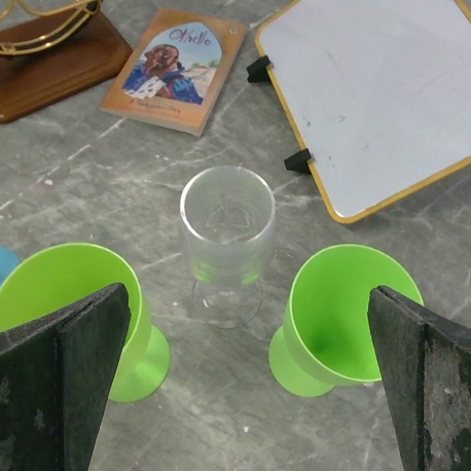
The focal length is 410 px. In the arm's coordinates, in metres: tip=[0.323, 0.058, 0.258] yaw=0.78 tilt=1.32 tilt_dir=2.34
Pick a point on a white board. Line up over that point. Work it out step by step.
White board: pixel (396, 95)
Going straight down, the gripper lands at: (239, 376)
Offset right in the picture ~ 0.153 m
Offset up in the picture ~ 0.274 m
Picture right, in the arm's axes = (cos(yaw), sin(yaw)) = (cos(0.78), sin(0.78)) = (0.711, 0.703)
Picture up, in the arm's axes = (-sin(yaw), cos(yaw)) = (-0.703, 0.711)
Move = offset right * picture right + offset up * picture up = 0.153 * (0.711, 0.703) + 0.274 * (-0.703, 0.711) = (-0.084, 0.302) m
New position = tip + move = (0.323, 0.058) + (-0.084, 0.302) = (0.239, 0.360) m
Length of the move = sqrt((-0.084)**2 + 0.302**2) = 0.313 m
Already lined up (within 0.02 m)? 0.313 >= 0.02, so no
